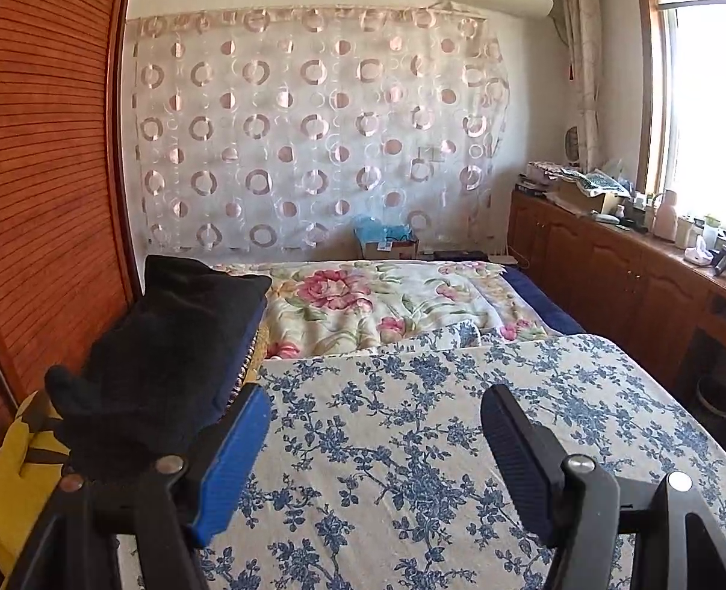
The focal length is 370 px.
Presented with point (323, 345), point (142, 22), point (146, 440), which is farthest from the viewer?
point (142, 22)

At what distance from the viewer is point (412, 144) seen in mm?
1978

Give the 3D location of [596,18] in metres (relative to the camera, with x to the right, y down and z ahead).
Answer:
(1.350, -1.623, 1.379)

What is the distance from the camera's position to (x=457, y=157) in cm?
202.2

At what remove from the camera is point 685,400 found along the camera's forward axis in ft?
3.536

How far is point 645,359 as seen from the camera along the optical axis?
3.968 ft

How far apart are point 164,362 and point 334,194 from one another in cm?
183.0

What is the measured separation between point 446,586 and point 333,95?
6.775 ft

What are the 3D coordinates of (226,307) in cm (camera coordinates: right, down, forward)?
(-15.2, 1.4, 39.1)

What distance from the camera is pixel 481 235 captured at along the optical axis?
225.4 centimetres

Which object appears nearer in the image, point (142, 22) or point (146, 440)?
point (146, 440)

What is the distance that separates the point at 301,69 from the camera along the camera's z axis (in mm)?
1704

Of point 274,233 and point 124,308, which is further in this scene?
point 274,233

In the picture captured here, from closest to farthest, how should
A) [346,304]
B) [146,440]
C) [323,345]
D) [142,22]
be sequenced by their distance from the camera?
[146,440], [323,345], [346,304], [142,22]

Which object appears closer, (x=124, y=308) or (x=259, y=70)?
(x=124, y=308)

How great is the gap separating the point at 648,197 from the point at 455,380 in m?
1.800

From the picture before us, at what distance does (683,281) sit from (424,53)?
1731 millimetres

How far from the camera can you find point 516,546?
0.771 ft

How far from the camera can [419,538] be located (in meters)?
0.254

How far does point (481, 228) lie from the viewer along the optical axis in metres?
2.233

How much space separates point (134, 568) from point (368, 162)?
2059mm

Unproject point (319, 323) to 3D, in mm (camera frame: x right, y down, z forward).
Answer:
(-130, 85, 1095)

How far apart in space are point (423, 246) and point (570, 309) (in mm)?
949
